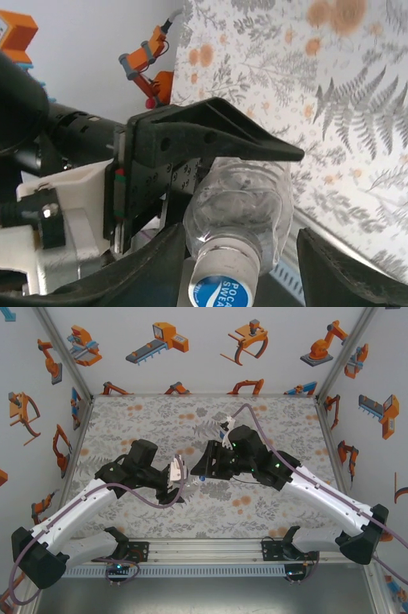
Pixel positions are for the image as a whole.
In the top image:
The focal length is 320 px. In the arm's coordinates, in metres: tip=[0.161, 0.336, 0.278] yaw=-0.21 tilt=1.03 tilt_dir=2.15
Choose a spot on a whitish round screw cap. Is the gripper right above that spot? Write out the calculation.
Whitish round screw cap: pixel (220, 290)
Spot straight below the gripper: (241, 232)
Gap right in the picture ≈ 0.010 m (as if seen from straight overhead; perspective puts the point's pixel left of the landing spot)
Gap up in the picture ≈ -0.018 m
Picture right, in the arm's axes = (cos(yaw), sin(yaw)) = (cos(-0.21), sin(-0.21)) = (0.978, -0.208)
Picture up, in the arm's axes = (-sin(yaw), cos(yaw)) = (0.208, 0.978)
Move = gap right × picture right + gap up × picture up = 0.010 × (0.978, -0.208) + (-0.018) × (0.208, 0.978) = (0.006, -0.020) m
Target = tip + move = (0.161, 0.336) + (0.006, -0.020) = (0.167, 0.316) m
Length of the move = √(0.006² + (-0.020)²) = 0.021 m
Lined up (within 0.02 m)? 0.021 ≥ 0.02, so no
